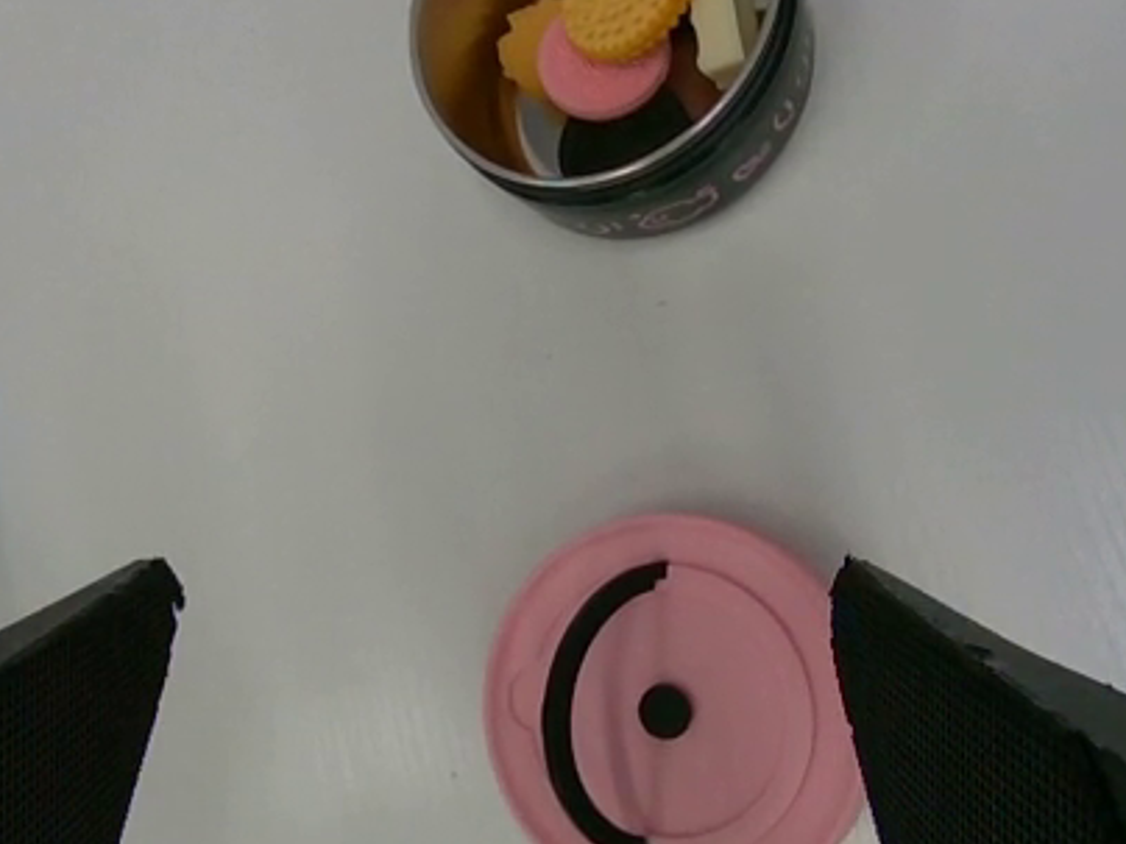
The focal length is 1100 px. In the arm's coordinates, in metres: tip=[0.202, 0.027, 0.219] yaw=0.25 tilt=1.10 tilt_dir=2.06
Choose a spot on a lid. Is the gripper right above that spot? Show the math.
Lid: at (673, 756)
Going straight down, the gripper lands at: (772, 596)
Offset right in the image ≈ -0.032 m
Offset up in the image ≈ -0.048 m
Image right, in the arm's axes = (cos(yaw), sin(yaw)) = (cos(0.25), sin(0.25)) = (0.969, 0.247)
Image up, in the arm's axes = (-sin(yaw), cos(yaw)) = (-0.247, 0.969)
Move = offset right × image right + offset up × image up = -0.032 × (0.969, 0.247) + (-0.048) × (-0.247, 0.969) = (-0.019, -0.054) m
New position = tip + move = (0.202, 0.027) + (-0.019, -0.054) = (0.183, -0.027) m
Distance to move = √((-0.019)² + (-0.054)²) = 0.057 m
Lined up (within 0.02 m)? 0.057 ≥ 0.02, so no
